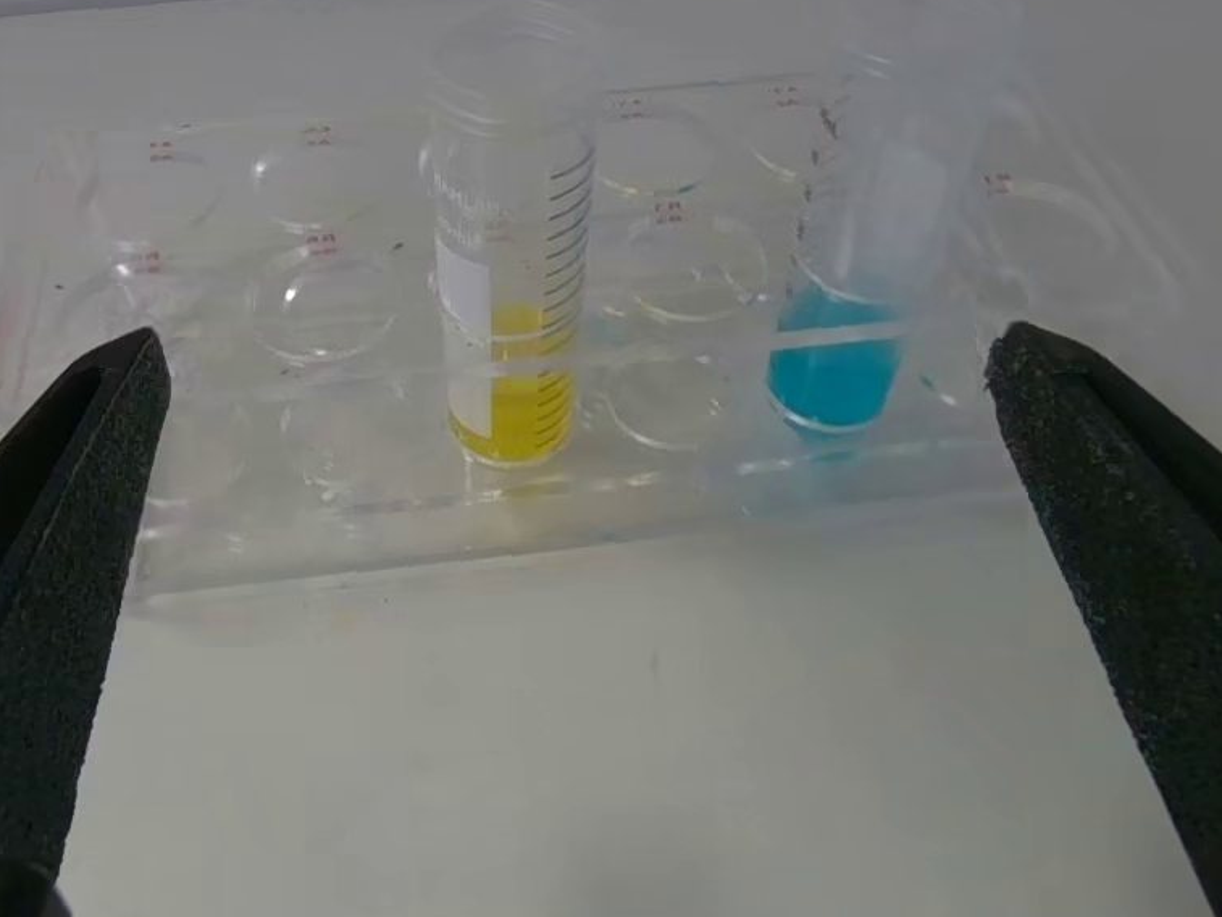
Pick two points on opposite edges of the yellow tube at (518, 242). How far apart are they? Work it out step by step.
Real size ≈ 2.9 cm
Edges: (435, 240), (589, 244)
Size in pixels = √((589 − 435)² + (244 − 240)²) = 154 px
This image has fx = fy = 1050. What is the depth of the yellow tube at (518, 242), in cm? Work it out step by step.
Depth = focal length × real size / size in pixels = 1050 × 2.9 / 154 = 19.8 cm
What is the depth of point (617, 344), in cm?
29.4
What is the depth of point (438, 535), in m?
0.259
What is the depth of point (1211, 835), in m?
0.081
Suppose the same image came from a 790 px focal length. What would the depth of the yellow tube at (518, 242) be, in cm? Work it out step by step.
Depth = focal length × real size / size in pixels = 790 × 2.9 / 154 = 14.9 cm
